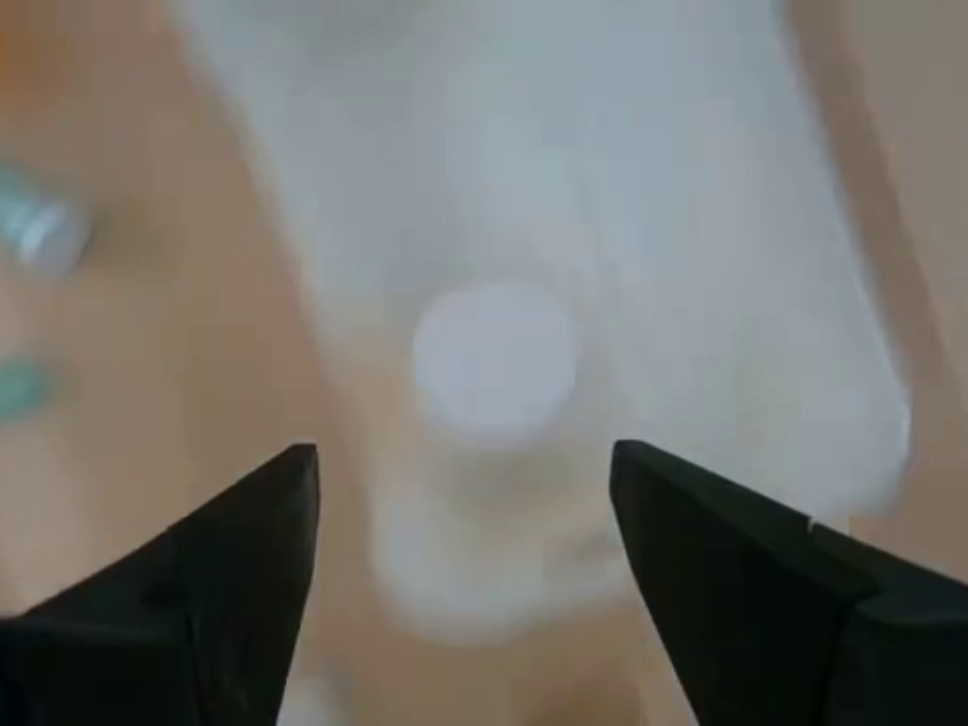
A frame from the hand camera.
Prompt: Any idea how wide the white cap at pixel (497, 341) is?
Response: 0.061 m

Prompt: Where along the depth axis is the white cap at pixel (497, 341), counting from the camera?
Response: 0.253 m

